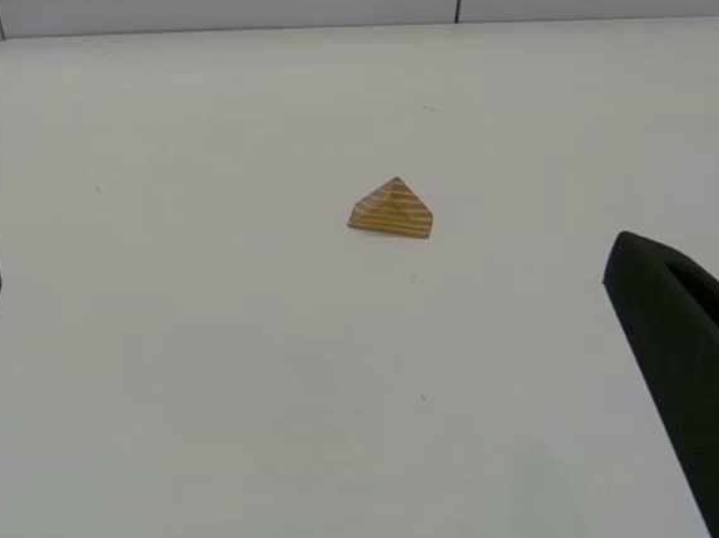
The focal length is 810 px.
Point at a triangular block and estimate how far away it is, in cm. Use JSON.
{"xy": [392, 209], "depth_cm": 47.9}
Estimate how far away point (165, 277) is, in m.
0.454
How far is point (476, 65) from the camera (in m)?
0.638
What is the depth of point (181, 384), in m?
0.393
